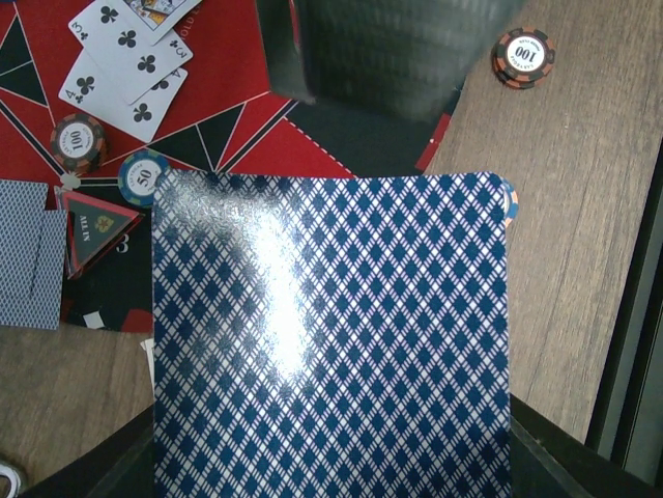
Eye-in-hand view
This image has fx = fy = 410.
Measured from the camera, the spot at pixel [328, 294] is 0.069 metres away.
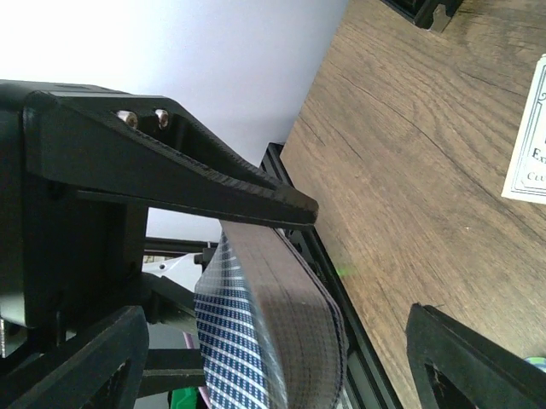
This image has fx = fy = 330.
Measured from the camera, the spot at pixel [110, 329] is 0.076 metres away.
